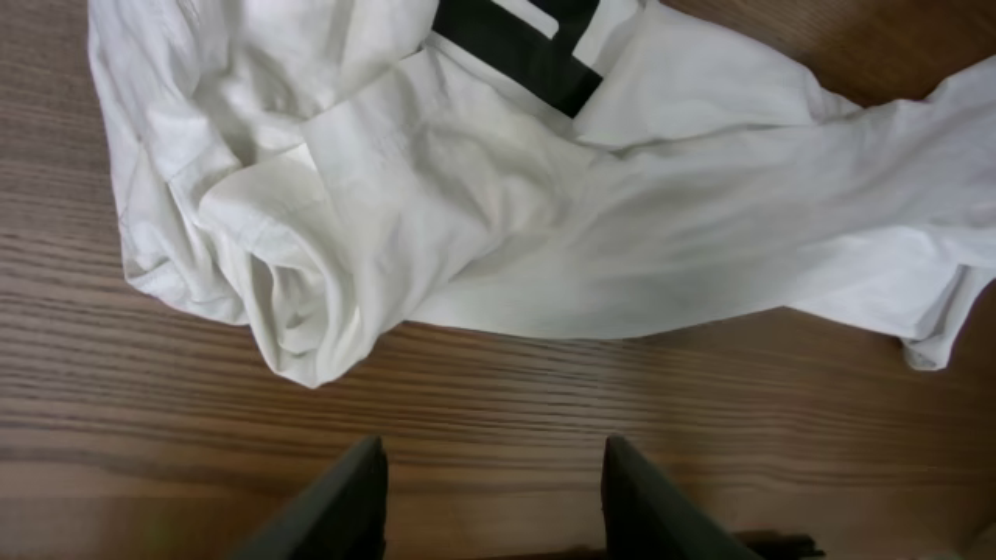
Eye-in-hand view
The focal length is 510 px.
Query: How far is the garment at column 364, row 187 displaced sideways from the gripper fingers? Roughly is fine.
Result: 4 cm left.
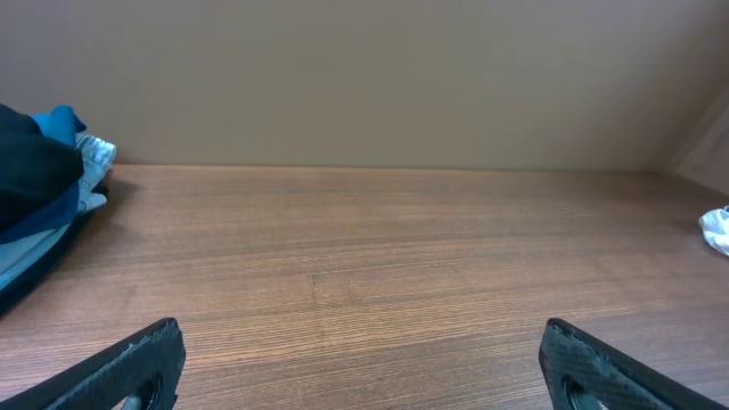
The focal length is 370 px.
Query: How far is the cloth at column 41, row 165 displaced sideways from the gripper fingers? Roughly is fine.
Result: 29 cm left.
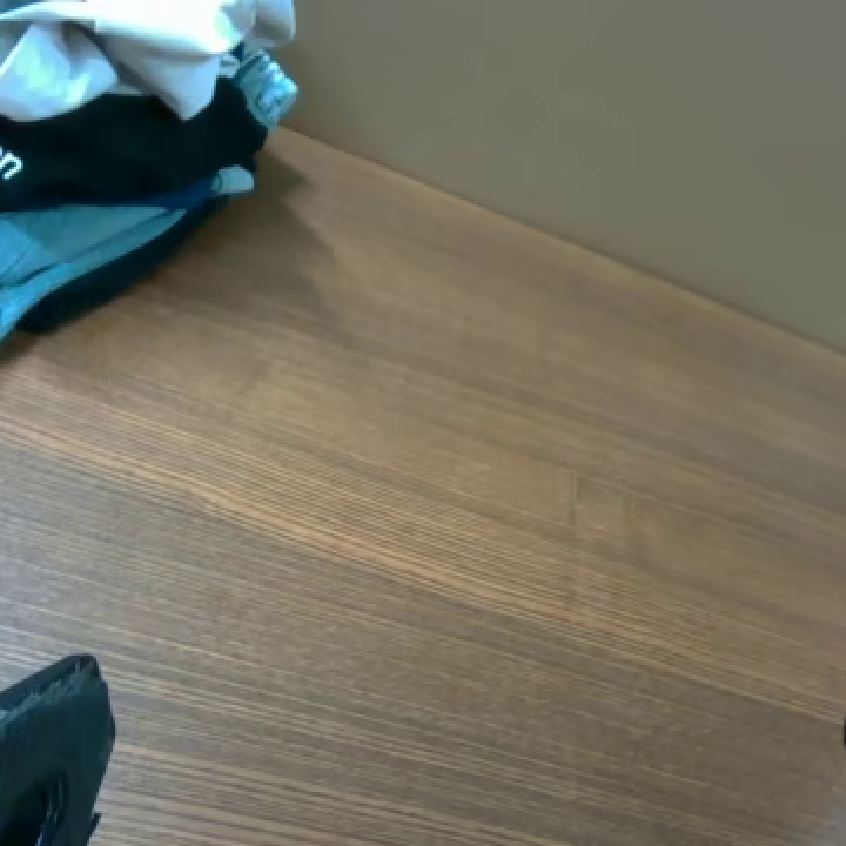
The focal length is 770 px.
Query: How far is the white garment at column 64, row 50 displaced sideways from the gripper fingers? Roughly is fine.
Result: 16 cm left.
